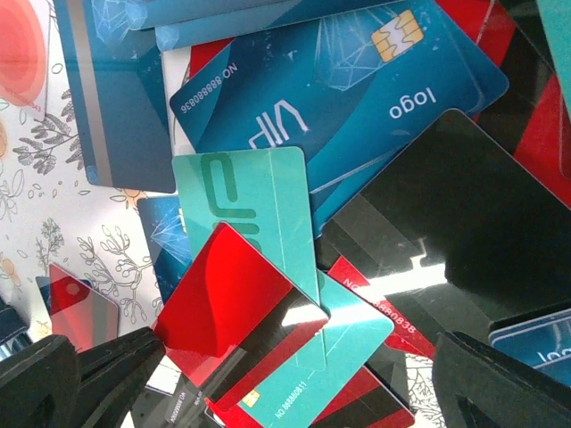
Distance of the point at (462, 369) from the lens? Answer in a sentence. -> The distance from the camera to the point at (462, 369) comes out to 3.5 in.
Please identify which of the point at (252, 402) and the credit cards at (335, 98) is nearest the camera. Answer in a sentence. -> For the point at (252, 402) versus the credit cards at (335, 98), closer to the camera is the credit cards at (335, 98).
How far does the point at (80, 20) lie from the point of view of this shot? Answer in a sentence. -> The scene depth at the point at (80, 20) is 5.7 in.
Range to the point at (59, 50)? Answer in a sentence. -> The estimated depth of the point at (59, 50) from the camera is 6.1 in.
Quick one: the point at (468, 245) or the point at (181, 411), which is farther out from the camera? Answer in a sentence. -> Between the point at (181, 411) and the point at (468, 245), the one lying at greater depth is the point at (181, 411).
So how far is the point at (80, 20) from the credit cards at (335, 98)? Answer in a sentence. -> The straight-line distance between the point at (80, 20) and the credit cards at (335, 98) is 4.4 in.
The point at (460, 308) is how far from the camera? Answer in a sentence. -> The image puts the point at (460, 308) at a depth of 4.7 in.
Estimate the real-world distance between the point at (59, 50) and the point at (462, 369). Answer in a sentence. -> The point at (59, 50) and the point at (462, 369) sit about 7.3 in from each other.
